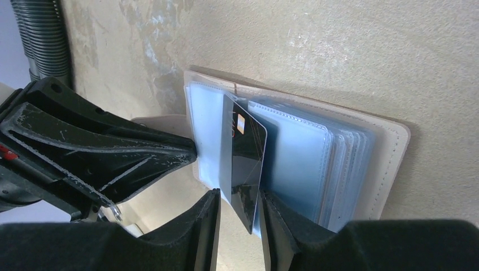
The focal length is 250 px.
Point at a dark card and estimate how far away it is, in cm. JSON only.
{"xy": [248, 129], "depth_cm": 14.5}
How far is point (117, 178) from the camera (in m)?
0.195
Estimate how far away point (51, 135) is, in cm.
15.5
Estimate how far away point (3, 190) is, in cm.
17.6
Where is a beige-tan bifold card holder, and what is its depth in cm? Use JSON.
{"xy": [288, 144], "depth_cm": 12.7}
